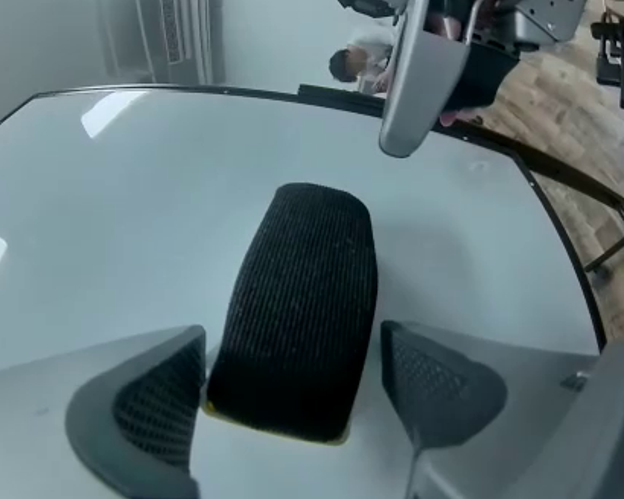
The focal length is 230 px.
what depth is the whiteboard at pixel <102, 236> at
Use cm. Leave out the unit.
11.7
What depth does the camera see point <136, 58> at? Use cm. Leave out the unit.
177.7
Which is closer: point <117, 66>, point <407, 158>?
point <407, 158>
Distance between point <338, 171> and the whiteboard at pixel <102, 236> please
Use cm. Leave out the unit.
18.0
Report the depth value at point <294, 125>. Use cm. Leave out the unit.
20.7
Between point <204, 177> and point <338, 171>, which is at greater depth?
point <338, 171>
